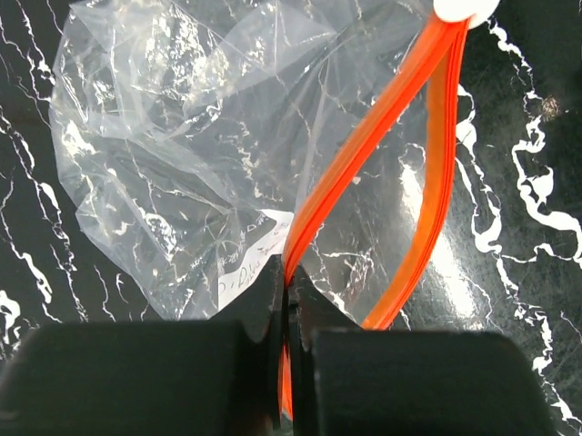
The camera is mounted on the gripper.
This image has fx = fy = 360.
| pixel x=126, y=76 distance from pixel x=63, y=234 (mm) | 155 |
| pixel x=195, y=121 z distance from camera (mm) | 280 |
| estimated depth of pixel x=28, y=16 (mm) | 295 |
